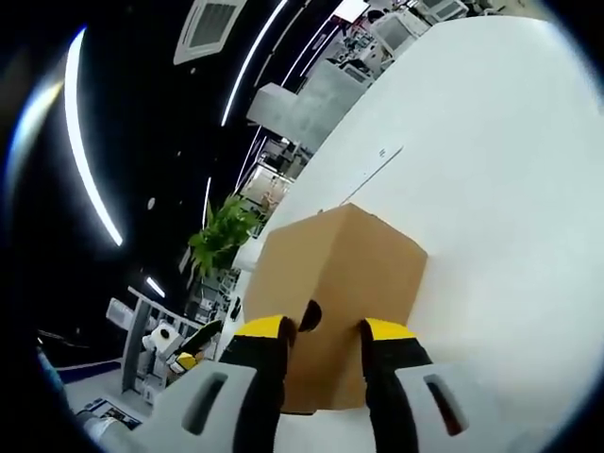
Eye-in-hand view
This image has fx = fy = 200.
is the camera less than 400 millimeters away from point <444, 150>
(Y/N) Y.
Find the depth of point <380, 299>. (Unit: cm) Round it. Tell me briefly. The estimated depth of point <380, 299> from the camera is 13 centimeters.
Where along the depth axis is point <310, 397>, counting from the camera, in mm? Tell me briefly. The camera is separated from point <310, 397> by 102 millimeters.
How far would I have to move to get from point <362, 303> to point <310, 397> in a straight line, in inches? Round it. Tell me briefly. As the crow flies, point <362, 303> to point <310, 397> is 3 inches.
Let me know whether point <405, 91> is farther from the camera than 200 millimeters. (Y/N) Y.
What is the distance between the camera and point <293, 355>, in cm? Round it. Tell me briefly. The distance between the lens and point <293, 355> is 10 centimeters.
